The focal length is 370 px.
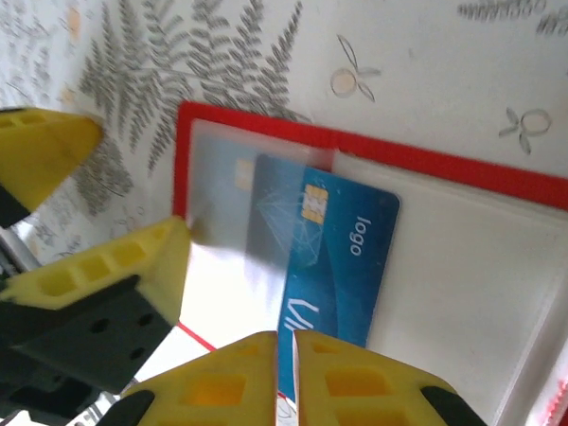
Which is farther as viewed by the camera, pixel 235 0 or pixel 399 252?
pixel 235 0

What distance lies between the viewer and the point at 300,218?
128 mm

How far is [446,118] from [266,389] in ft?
0.259

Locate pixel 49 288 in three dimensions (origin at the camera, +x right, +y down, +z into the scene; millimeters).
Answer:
(-75, 24, 117)

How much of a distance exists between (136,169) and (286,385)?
0.128 meters

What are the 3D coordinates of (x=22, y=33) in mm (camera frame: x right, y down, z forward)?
(-184, -126, 253)

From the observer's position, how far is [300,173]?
0.410 ft

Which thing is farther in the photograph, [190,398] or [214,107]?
[214,107]

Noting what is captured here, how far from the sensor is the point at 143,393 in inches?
2.47

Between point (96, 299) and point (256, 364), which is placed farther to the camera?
point (96, 299)

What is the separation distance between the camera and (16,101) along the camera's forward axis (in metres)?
0.280

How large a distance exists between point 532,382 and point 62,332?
129 millimetres

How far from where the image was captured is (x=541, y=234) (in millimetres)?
88

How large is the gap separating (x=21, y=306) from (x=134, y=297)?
31 millimetres

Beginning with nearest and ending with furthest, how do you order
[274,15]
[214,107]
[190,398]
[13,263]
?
[190,398], [274,15], [214,107], [13,263]

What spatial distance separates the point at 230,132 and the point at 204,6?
0.051m

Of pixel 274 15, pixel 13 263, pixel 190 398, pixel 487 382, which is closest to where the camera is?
pixel 190 398

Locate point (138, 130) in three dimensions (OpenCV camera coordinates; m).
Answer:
(-0.073, -0.042, 0.184)

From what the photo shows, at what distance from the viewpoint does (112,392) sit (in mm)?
140

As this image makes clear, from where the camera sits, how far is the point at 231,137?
14.3 cm

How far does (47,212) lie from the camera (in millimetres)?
277

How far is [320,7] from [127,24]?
11.1 centimetres

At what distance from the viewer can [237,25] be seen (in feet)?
0.441
